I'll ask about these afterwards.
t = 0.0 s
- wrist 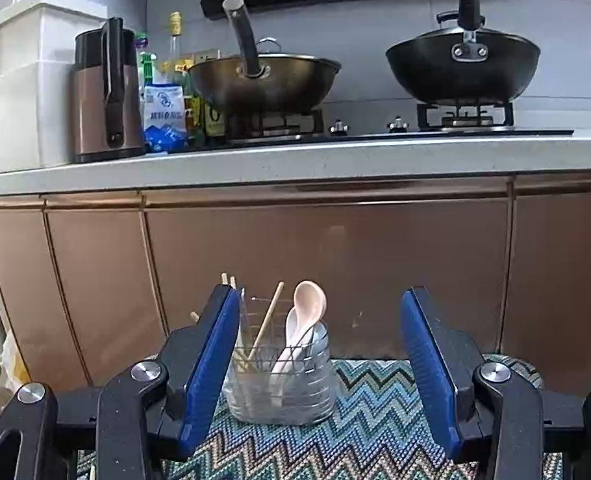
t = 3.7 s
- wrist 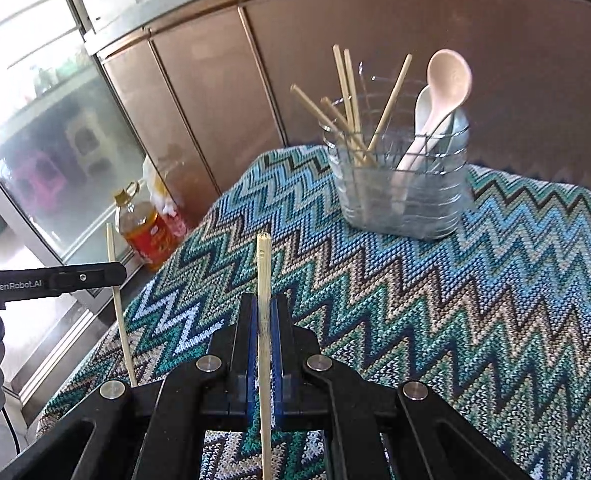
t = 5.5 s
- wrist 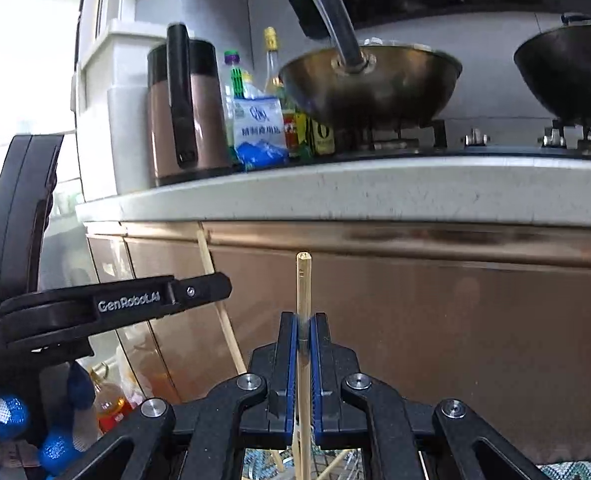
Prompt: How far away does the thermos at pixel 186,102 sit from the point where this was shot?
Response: 39.5 cm

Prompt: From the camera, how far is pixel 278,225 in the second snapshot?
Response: 38.6 cm

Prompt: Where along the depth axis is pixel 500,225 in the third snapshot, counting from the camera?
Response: 19.0 cm

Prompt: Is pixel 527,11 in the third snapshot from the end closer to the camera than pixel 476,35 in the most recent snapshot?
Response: nope

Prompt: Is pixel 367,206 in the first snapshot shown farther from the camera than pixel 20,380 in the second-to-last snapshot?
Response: nope

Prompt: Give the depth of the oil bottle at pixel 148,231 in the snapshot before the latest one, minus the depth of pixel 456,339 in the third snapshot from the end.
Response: 80.9 cm

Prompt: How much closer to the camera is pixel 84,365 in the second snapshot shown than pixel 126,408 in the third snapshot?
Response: 45.4 cm

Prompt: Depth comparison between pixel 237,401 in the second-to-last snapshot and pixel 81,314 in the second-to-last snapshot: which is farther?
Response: pixel 81,314 in the second-to-last snapshot

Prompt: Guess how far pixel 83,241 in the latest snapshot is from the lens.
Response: 86.7 cm

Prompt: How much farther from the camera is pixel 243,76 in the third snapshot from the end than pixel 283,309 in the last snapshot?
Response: 33.7 cm

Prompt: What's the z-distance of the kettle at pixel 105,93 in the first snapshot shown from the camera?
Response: 63.2 cm

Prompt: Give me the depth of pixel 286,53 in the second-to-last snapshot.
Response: 39.8 cm

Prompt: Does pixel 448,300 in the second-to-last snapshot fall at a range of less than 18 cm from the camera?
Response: nope

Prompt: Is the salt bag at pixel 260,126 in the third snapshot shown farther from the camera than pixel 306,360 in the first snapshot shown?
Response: yep

